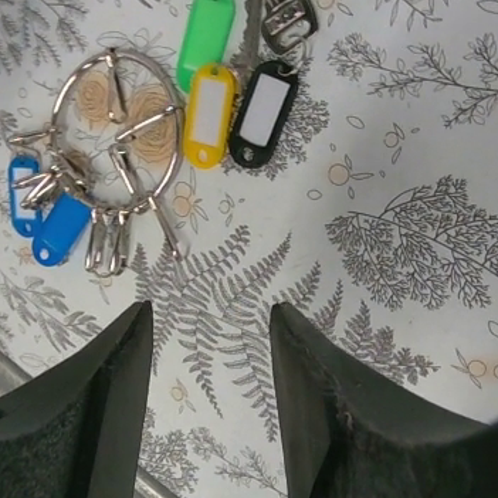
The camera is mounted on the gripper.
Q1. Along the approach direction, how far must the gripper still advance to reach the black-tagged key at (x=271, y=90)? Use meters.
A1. approximately 0.125 meters

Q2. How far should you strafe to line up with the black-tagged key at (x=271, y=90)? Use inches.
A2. right 1.0 inches

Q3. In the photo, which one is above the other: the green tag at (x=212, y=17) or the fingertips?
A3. the green tag at (x=212, y=17)

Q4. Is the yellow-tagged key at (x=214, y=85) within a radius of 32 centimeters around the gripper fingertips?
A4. yes

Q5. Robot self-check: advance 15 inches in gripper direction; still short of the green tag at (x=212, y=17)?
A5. no

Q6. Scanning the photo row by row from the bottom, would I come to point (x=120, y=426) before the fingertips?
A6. yes

